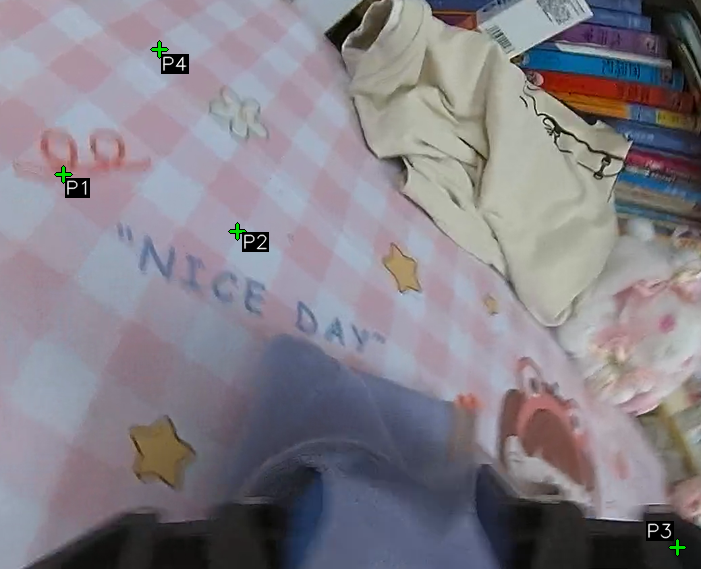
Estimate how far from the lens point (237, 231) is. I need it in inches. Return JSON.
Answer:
{"estimate_in": 9.3}
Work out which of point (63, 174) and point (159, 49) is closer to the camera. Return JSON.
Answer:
{"estimate": "point (63, 174)"}
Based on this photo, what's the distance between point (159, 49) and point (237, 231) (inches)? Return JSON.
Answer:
{"estimate_in": 4.7}
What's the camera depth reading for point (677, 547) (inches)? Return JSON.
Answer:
{"estimate_in": 2.7}
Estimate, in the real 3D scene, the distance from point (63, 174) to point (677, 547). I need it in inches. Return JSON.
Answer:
{"estimate_in": 9.0}
